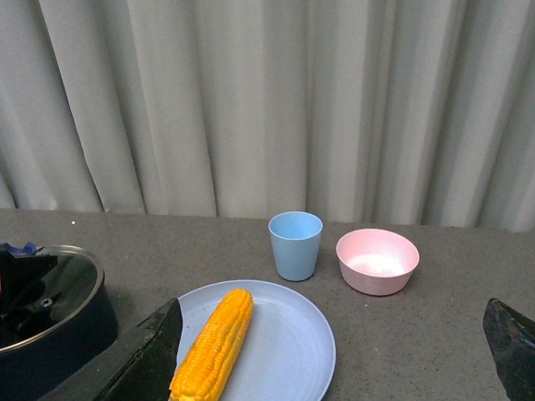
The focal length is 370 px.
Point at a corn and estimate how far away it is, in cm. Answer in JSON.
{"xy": [197, 384], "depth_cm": 34.1}
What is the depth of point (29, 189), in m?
0.734
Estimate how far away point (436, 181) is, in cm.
68.7
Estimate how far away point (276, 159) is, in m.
0.643
